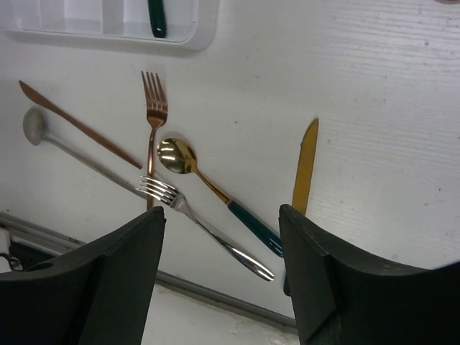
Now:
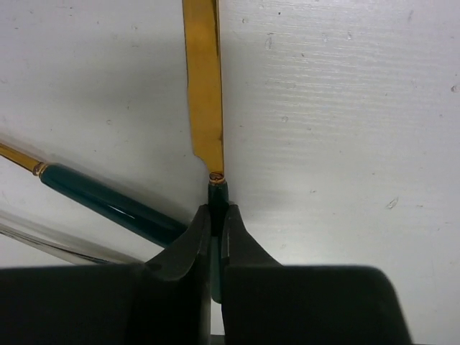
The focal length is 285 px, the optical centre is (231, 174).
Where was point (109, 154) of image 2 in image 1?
[258, 201]
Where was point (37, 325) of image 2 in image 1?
on the gripper
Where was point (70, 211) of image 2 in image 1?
[230, 223]
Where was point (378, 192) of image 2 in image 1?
[386, 248]
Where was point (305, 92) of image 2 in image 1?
[353, 193]
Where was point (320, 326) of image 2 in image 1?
on the gripper
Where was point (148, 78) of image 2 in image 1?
[285, 175]
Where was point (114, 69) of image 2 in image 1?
[272, 168]
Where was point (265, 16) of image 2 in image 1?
[340, 161]
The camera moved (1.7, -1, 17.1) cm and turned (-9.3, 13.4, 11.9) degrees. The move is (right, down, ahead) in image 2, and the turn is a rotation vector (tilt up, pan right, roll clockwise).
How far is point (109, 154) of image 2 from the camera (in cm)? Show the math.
Same point in image 1: (258, 201)
Lens distortion: small
With the camera's turn undone = (258, 201) rotated by (9.3, -13.4, -11.9) degrees = (192, 156)
Shift in x = 192 - 109 = 83 px
Pixels from centre = 192 - 231 = -39 px
Depth = (focal length × move right - pixels from centre × move ahead) / shift = (285 × 1.7 - (-39) × 17.1) / 83 = (484.5 - (-666.9)) / 83 = 1151.4 / 83 = 13.9 cm
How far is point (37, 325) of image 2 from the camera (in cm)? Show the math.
Same point in image 1: it moves with the camera, so can't triangulate
Depth by eye ≈ 3.0 cm
